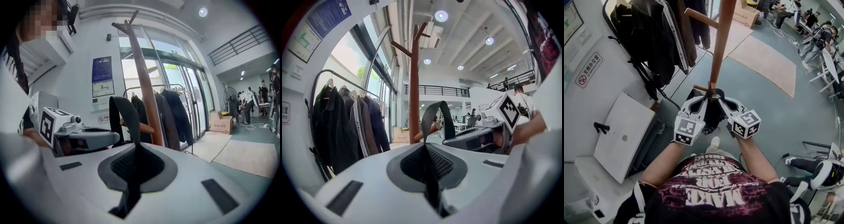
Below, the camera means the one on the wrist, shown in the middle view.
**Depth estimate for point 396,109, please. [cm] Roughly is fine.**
361 cm

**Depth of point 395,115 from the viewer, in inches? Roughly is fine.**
138 in

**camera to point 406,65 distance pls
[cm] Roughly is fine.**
411 cm

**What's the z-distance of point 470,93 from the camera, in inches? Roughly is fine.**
217 in

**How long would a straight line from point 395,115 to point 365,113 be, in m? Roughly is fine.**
3.18 m

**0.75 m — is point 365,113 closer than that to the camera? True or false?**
True

